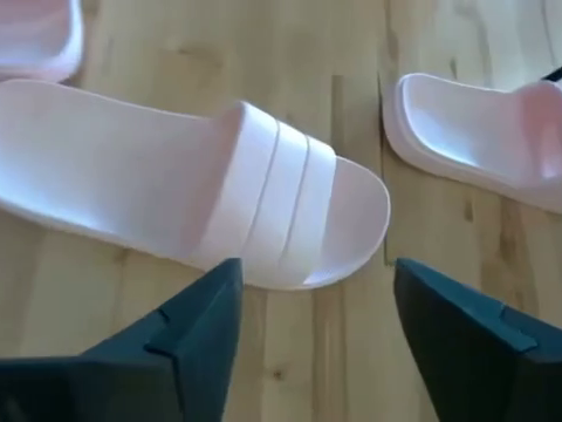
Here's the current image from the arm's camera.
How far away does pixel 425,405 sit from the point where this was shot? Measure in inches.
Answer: 10.2 in
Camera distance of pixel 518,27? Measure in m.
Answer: 0.407 m
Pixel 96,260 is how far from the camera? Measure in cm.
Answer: 22.1 cm
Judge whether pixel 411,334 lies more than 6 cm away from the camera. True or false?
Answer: true
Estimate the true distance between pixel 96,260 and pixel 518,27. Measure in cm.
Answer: 47.2 cm
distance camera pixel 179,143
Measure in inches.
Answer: 9.0 in
